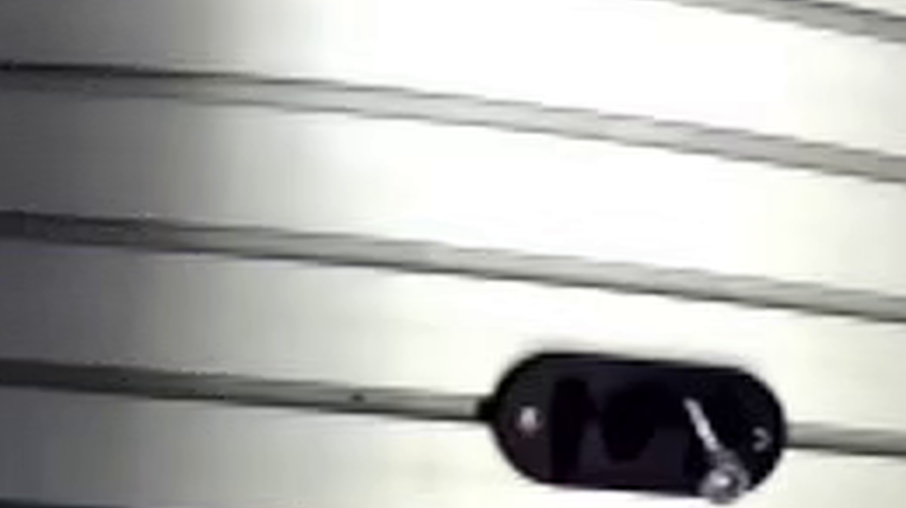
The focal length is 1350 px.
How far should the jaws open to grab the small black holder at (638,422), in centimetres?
about 5 cm
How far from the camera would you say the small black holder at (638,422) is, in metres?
about 0.45 m
